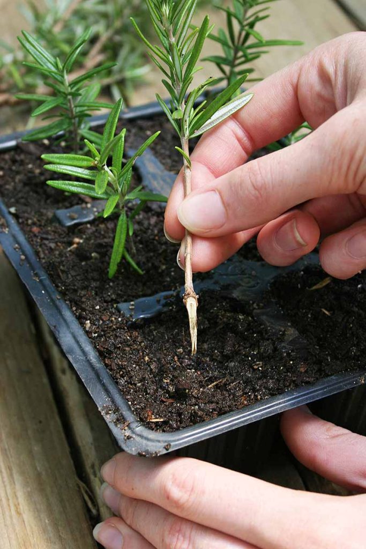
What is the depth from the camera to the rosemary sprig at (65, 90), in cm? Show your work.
Edges: (82, 35), (82, 149)
Physical span across the view ≈ 4.2 cm
Span in the image = 149 - 35 = 114 px
Focal length ≈ 1120 px
Distance = focal length * physical span / span in the image = 1120 * 4.2 / 114 = 41.3 cm
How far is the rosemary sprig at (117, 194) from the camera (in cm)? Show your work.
Edges: (62, 153), (141, 272)
Physical span across the view ≈ 4.8 cm
Span in the image = sqrt((141 - 62)^2 + (272 - 153)^2) = 143 px
Distance = focal length * physical span / span in the image = 1120 * 4.8 / 143 = 37.6 cm
